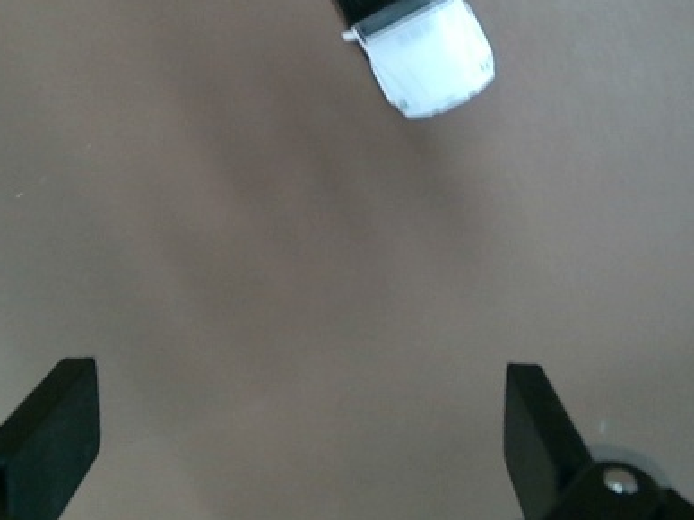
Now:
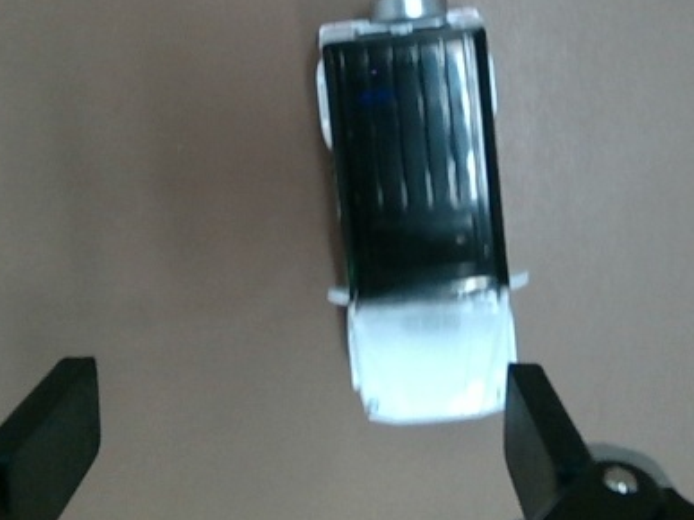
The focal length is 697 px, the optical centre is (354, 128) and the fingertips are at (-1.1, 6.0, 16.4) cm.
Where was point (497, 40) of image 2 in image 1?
out of view
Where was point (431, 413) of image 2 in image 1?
[446, 99]
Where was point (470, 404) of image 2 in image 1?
[469, 81]
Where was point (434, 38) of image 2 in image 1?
out of view
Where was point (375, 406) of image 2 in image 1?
[406, 107]
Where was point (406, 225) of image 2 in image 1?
out of view
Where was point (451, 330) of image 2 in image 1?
[431, 32]
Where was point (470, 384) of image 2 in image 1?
[462, 66]
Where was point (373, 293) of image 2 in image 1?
[369, 24]
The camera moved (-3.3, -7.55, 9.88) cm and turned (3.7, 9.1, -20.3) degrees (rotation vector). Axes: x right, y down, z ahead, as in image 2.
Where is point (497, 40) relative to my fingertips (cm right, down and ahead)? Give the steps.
Match in image 1: out of view, so can't triangulate
Estimated depth ≈ 22.7 cm
Right of the camera = (x - centre x) · depth / focal length = (497 - 354) · 22.7 / 697 = 4.7 cm
Down from the camera = (y - centre y) · depth / focal length = (40 - 128) · 22.7 / 697 = -2.9 cm
Offset = (right, down, depth) - fingertips = (4.7, -2.9, 22.7) - (-1.1, 6.0, 16.4) = (5.8, -8.9, 6.3) cm
Would the fingertips close on that exact spot? no
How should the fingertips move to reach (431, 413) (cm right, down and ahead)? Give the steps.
Match in image 1: (446, 99)
Lens distortion: small
With the camera's turn undone = (446, 99) rotated by (-3.7, -9.1, 20.3) degrees = (333, 157)
Disparity in y = 157 - 413 = -256 px
Pixels from centre = 157 - 128 = 29 px
Depth = (focal length · move down - pixels from centre · move ahead) / disparity = (697 · (-7.55) - 29 · 9.88) / (-256) = (-5262.35 - 286.52) / (-256) = -5548.87 / (-256) = 21.7 cm
Right of the camera = (x - centre x) · depth / focal length = (431 - 354) · 21.7 / 697 = 2.4 cm
Down from the camera = (y - centre y) · depth / focal length = (413 - 128) · 21.7 / 697 = 8.9 cm
Offset = (right, down, depth) - fingertips = (2.4, 8.9, 21.7) - (-1.1, 6.0, 16.4) = (3.5, 2.9, 5.3) cm
Would the fingertips close on that exact spot? no
